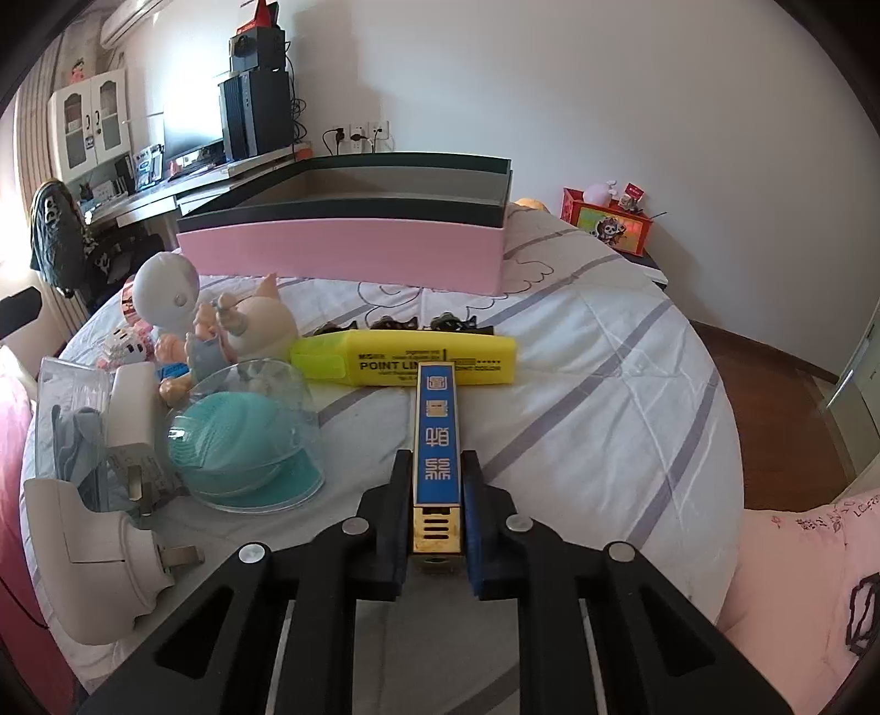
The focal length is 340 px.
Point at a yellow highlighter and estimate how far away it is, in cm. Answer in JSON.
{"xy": [386, 358], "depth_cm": 14.3}
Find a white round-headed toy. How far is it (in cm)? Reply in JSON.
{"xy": [166, 281], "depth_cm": 13.0}
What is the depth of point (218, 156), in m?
1.077
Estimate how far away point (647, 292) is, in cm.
22.2
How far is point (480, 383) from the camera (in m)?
0.148
